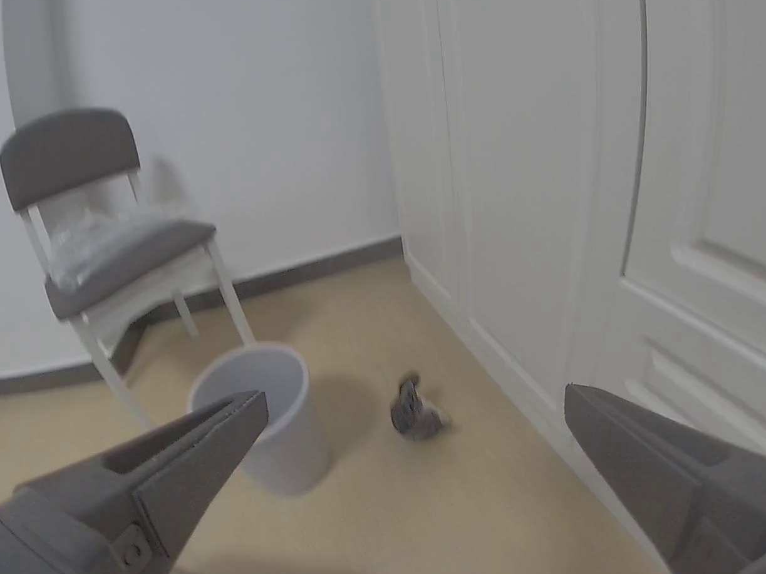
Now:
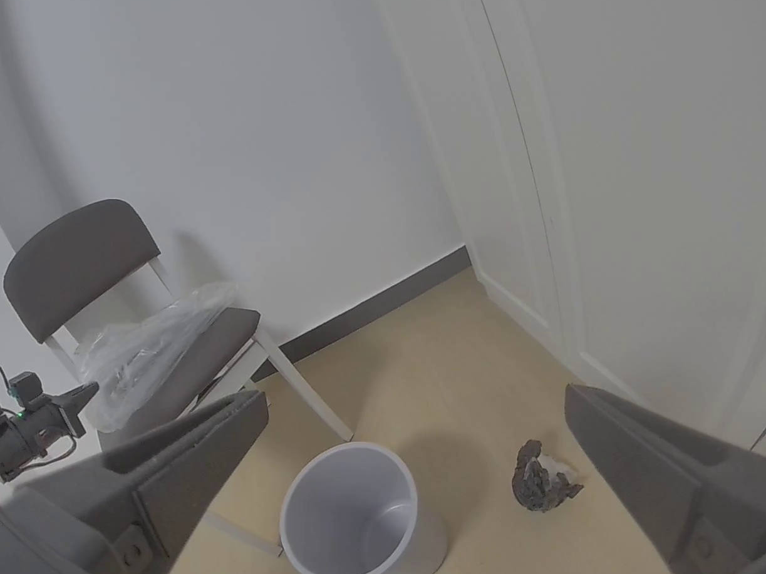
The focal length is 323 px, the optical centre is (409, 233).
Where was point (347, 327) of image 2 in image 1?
[283, 282]
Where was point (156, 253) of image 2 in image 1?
[136, 165]
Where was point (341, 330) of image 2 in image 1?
[277, 284]
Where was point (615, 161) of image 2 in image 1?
[500, 149]
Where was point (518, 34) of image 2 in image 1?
[458, 55]
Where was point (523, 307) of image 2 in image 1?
[435, 283]
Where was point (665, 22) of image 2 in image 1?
[533, 56]
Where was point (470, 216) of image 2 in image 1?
[408, 200]
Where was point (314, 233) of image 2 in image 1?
[275, 189]
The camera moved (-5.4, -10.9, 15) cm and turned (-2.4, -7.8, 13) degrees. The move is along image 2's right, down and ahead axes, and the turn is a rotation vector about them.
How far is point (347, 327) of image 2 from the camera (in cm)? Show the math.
Match in image 1: (283, 282)
Lens distortion: small
Without the rotation = (283, 282) rotated by (2.4, 7.8, -13) degrees = (344, 288)
Shift in y = 288 - 327 = -39 px
Pixels from centre = 288 - 233 = 55 px
Depth = (focal length * move down - pixels from centre * move ahead) / shift = (323 * (-10.9) - 55 * 15) / (-39) = (-3520.7 - 825) / (-39) = -4345.7 / (-39) = 111.4 cm
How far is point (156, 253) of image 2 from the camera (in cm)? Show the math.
Match in image 1: (136, 165)
Lens distortion: too large to triangulate
Depth by eye: about 71.4 cm
